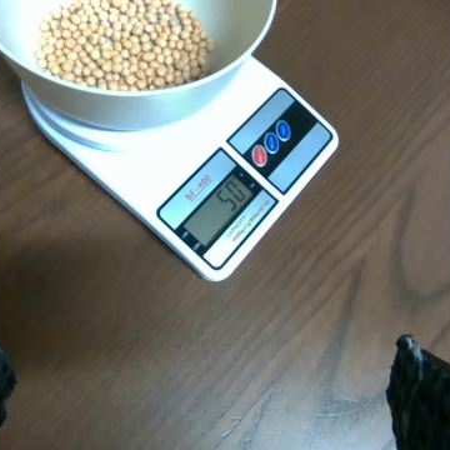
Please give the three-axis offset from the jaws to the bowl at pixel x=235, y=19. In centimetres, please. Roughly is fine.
right by 2 centimetres, up by 8 centimetres, forward by 22 centimetres
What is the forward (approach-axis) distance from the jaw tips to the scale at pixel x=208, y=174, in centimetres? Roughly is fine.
19 centimetres
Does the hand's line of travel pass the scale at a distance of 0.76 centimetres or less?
no
